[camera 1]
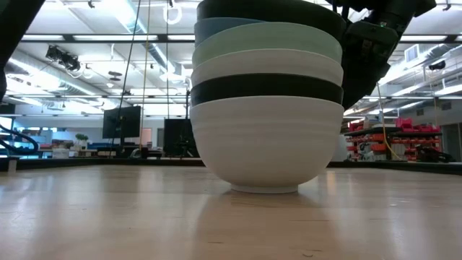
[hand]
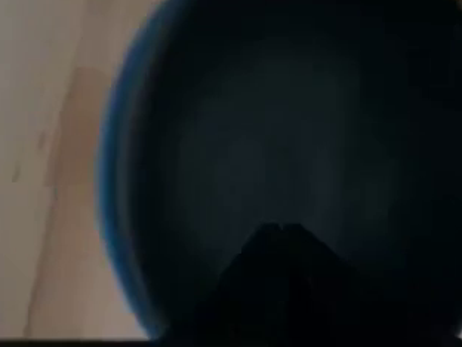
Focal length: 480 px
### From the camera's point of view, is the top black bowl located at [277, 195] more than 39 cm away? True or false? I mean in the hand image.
False

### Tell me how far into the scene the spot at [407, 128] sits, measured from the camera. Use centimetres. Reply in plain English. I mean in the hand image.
Its depth is about 18.3 cm.

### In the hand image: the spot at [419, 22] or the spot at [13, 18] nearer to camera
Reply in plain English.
The spot at [419, 22], it seems.

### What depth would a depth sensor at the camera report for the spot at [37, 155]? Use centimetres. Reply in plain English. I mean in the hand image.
Depth: 28.3 cm.

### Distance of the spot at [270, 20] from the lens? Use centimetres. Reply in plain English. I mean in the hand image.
The camera is 16.3 cm from the spot at [270, 20].

